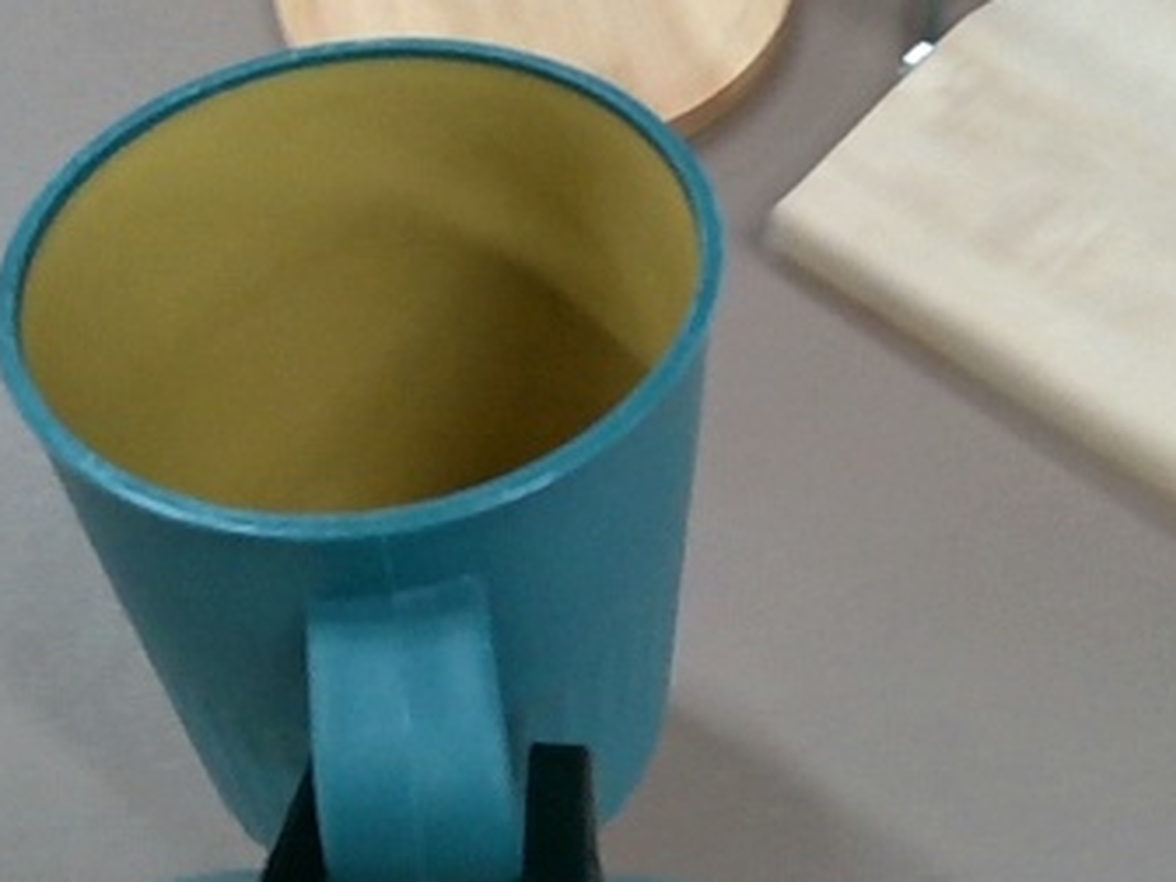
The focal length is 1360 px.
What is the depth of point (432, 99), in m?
0.187
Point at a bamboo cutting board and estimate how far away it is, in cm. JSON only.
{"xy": [1139, 183], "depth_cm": 30.4}
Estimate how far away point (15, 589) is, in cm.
28.3
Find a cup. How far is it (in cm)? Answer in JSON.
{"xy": [355, 323], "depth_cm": 21.2}
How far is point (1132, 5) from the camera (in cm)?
33.3
